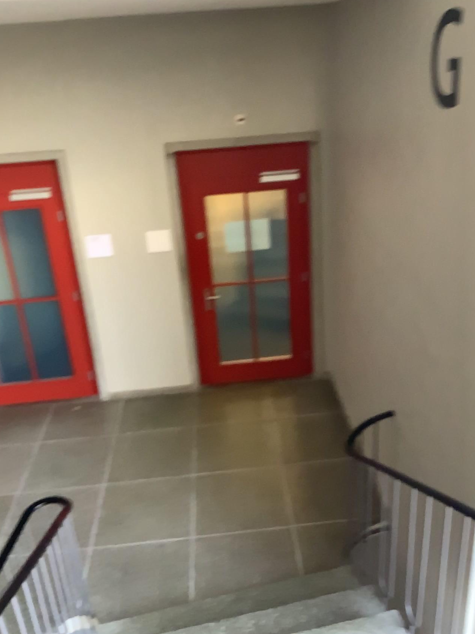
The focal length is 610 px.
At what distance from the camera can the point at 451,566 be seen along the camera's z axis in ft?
9.39

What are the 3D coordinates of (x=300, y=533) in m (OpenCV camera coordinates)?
(0.44, 1.52, 4.32)

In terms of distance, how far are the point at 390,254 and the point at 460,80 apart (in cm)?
139

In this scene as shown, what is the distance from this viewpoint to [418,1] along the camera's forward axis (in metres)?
2.86

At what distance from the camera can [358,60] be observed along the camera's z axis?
3.96 m

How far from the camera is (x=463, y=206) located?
2604 mm

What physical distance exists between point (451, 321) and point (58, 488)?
342cm

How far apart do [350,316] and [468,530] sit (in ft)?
8.22

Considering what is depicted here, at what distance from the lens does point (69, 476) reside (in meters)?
5.01

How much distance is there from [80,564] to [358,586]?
1848 millimetres

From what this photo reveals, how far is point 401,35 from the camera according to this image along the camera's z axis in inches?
123

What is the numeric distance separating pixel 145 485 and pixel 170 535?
611 mm

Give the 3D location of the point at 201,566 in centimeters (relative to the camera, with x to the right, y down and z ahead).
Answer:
(-24, 167, 410)

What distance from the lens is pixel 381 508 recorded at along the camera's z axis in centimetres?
355

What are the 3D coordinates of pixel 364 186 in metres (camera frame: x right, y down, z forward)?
(0.89, -0.91, 4.19)

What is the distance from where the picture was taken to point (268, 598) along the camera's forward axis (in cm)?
367

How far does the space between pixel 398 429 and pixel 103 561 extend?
7.16 ft

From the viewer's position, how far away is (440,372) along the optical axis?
10.1 feet
